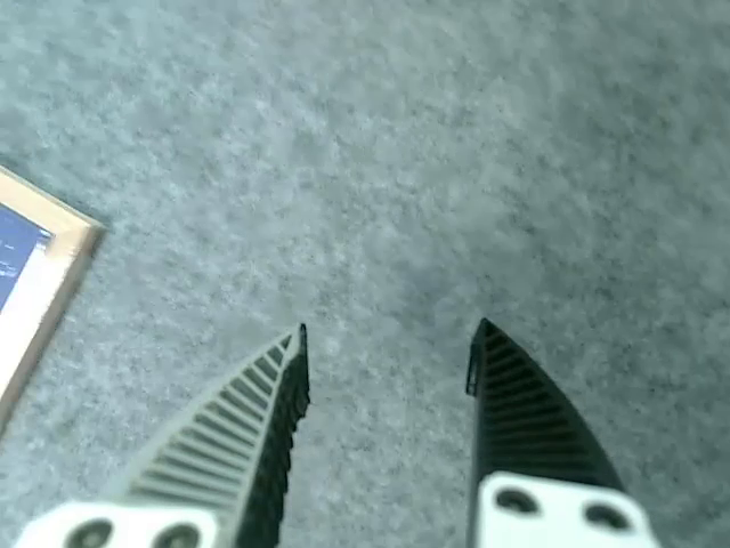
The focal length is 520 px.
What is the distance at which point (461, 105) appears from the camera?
170 mm

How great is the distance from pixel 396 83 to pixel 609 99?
0.069m

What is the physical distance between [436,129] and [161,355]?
0.121 m

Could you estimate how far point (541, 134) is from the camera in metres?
0.169

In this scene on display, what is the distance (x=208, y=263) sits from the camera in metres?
0.178

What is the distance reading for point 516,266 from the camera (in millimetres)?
171

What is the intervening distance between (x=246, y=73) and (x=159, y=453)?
0.423 feet

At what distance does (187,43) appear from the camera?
0.174m

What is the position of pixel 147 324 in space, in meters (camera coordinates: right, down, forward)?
(-0.071, 0.020, 0.181)

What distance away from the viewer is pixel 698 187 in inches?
6.56

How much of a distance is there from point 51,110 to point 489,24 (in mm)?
150

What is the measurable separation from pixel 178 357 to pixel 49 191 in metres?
0.073

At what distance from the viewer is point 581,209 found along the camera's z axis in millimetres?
169

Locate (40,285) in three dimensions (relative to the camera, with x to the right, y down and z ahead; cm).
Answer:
(-10.4, 0.6, 17.4)

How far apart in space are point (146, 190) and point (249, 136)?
1.58 inches

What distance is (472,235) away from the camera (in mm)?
171

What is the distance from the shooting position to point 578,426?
0.092 meters

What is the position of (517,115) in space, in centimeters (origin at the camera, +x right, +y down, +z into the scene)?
(5.4, -4.9, 17.0)
